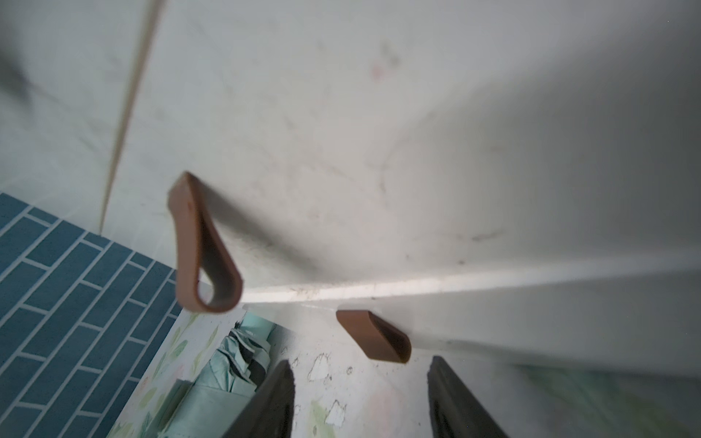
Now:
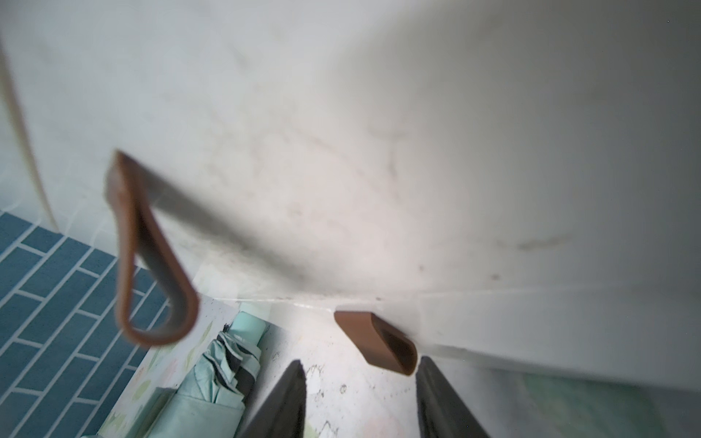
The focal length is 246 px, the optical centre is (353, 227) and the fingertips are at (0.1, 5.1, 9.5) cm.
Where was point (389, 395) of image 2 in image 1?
[390, 370]
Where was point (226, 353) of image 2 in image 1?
[239, 346]
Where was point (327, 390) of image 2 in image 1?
[335, 374]
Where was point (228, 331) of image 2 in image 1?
[239, 327]
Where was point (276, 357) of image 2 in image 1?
[285, 350]
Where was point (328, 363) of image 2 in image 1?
[334, 351]
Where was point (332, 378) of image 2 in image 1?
[338, 363]
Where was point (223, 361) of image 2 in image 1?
[237, 354]
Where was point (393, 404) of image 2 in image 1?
[395, 377]
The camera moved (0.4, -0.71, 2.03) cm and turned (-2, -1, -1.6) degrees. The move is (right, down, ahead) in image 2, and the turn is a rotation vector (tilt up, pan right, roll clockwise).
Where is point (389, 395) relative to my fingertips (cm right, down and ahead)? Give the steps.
Match in image 1: (390, 370)
Lens distortion: small
Corrected for the turn = (390, 370) rotated by (2, 1, 1.6) degrees = (390, 360)
Parallax in y = 360 - 395 = -35 px
Pixels from centre = 360 - 227 = 133 px
Depth = (focal length * move down - pixels from centre * move ahead) / parallax = (246 * (-0.71) - 133 * 2.03) / (-35) = (-174.66 - 269.99) / (-35) = -444.65 / (-35) = 12.7 cm
Right of the camera ~ 1.8 cm
Down from the camera ~ 8.1 cm
From the fingertips = (right, down, depth) - fingertips = (1.8, 8.1, 12.7) - (0.1, 5.1, 9.5) = (1.7, 3.0, 3.2) cm
Between the fingers? no
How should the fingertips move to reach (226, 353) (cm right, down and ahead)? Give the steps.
Match in image 1: (239, 346)
Lens distortion: small
Corrected for the turn = (239, 346) rotated by (2, 1, 1.6) degrees = (243, 332)
Parallax in y = 332 - 353 = -21 px
Pixels from centre = 332 - 227 = 105 px
Depth = (focal length * move down - pixels from centre * move ahead) / parallax = (246 * (-0.71) - 105 * 2.03) / (-21) = (-174.66 - 213.15) / (-21) = -387.81 / (-21) = 18.5 cm
Right of the camera ~ -9.6 cm
Down from the camera ~ 8.8 cm
From the fingertips = (right, down, depth) - fingertips = (-9.6, 8.8, 18.5) - (0.1, 5.1, 9.5) = (-9.7, 3.7, 9.0) cm
Between the fingers? no
